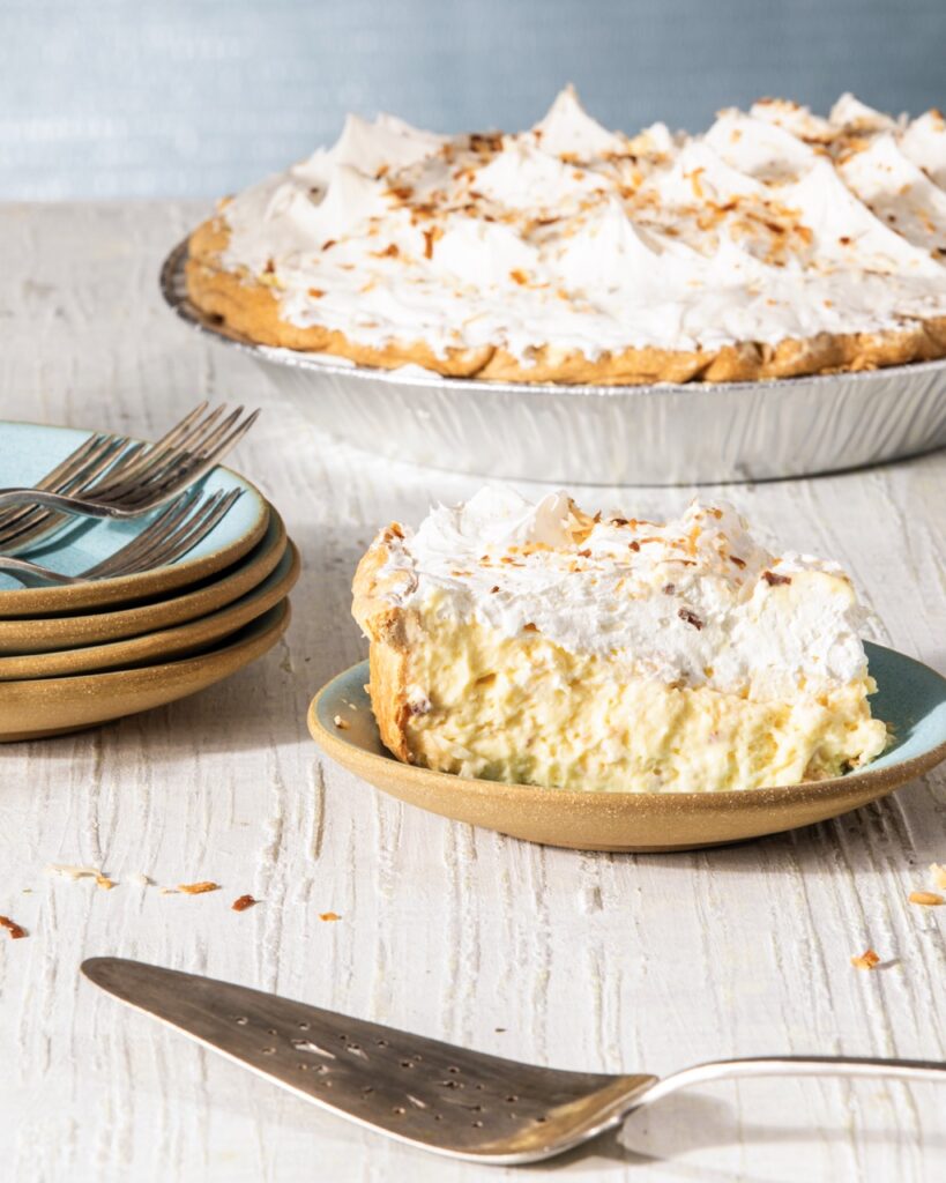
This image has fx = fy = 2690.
**Roughly how long would you say the coconut cream pie at (613, 649) is? No need to be exact.**
12 cm

